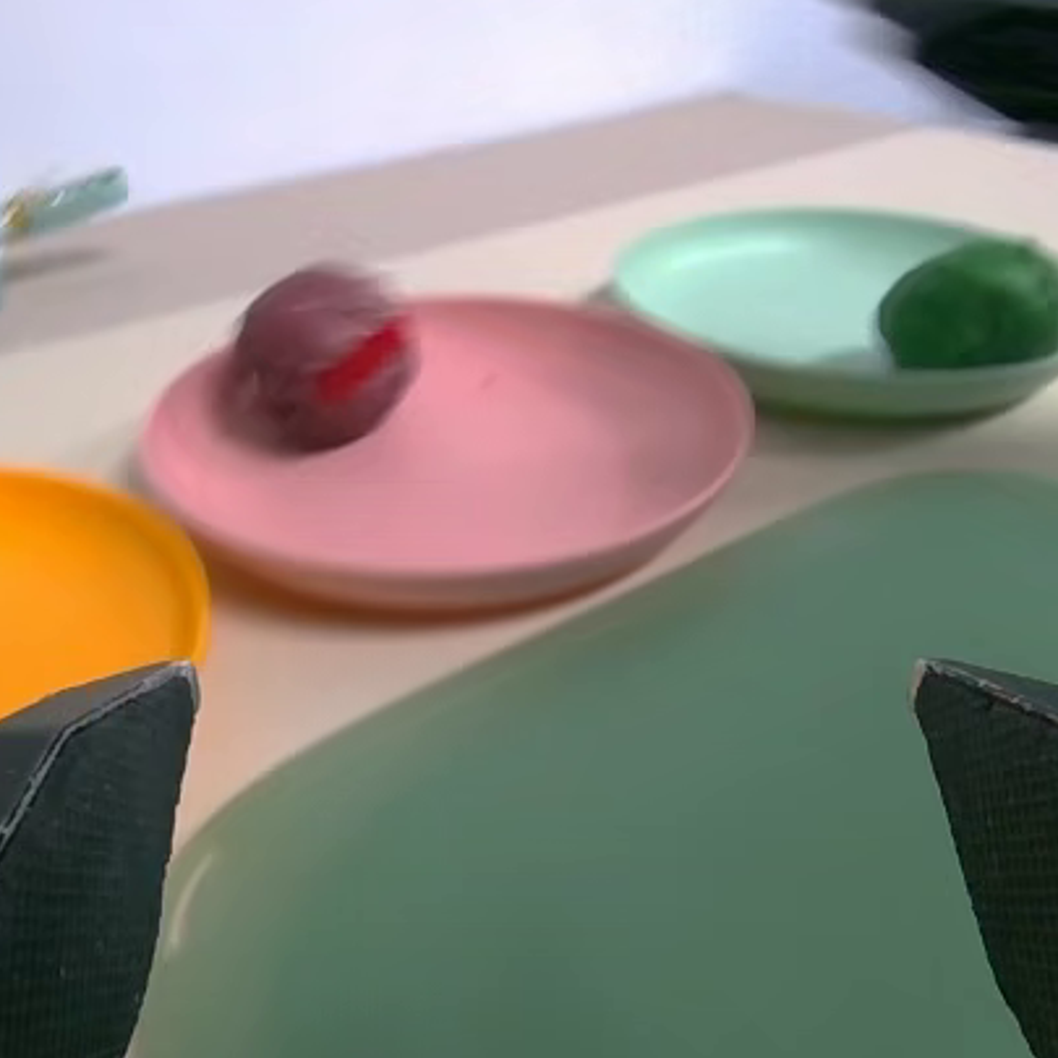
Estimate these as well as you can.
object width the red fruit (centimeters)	6.3
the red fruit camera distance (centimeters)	33.6
